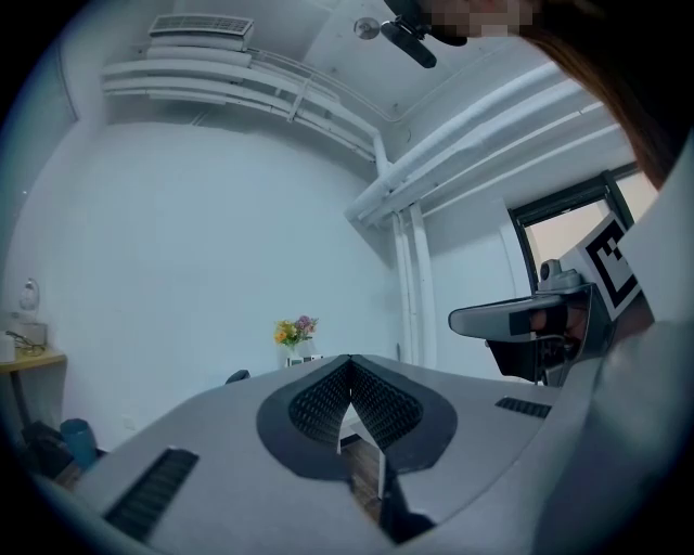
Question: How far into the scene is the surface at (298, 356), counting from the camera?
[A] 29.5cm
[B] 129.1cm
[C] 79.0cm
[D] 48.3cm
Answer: [C] 79.0cm

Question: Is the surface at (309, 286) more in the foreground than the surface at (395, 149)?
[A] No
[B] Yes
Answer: [B] Yes

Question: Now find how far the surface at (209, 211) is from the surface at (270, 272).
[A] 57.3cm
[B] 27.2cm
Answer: [A] 57.3cm

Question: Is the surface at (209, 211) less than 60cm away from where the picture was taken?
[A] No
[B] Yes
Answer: [A] No

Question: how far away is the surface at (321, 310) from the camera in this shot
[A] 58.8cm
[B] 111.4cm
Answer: [B] 111.4cm

